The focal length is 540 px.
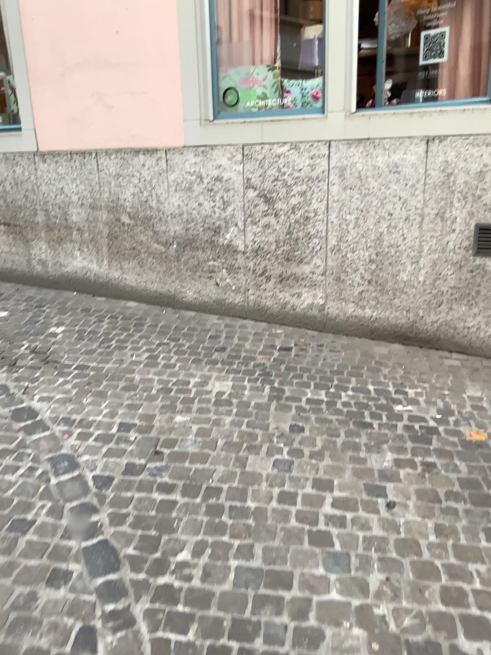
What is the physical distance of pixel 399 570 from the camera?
1.85 meters

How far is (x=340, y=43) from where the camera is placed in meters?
3.46

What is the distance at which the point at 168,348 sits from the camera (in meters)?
3.63

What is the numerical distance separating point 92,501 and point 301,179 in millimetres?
2554

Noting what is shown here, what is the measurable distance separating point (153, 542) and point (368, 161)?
2.71 metres

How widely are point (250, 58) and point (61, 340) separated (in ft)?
8.19

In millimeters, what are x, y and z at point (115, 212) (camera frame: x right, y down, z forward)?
(-1047, -874, 4410)

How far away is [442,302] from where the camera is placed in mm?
3631

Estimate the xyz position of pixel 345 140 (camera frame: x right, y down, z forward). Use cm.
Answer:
(67, -119, 362)

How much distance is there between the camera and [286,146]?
12.4 ft

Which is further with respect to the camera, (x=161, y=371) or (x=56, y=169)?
(x=56, y=169)

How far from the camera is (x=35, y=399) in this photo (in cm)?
295

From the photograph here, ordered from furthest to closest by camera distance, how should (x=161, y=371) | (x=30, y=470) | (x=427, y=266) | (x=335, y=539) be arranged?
(x=427, y=266) > (x=161, y=371) > (x=30, y=470) > (x=335, y=539)

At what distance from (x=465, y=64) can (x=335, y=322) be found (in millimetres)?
1922

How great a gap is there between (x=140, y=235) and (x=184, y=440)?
2250mm

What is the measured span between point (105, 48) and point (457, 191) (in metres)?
2.76

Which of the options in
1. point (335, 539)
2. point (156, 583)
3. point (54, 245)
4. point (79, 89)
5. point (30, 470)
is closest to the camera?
point (156, 583)

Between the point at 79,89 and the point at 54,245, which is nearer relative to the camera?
the point at 79,89

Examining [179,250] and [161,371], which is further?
[179,250]

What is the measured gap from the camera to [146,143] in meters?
4.15

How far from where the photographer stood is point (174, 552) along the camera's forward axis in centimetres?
196

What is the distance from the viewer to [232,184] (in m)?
3.98

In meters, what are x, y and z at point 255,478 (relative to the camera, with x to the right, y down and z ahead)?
(0.05, 0.68, 2.33)
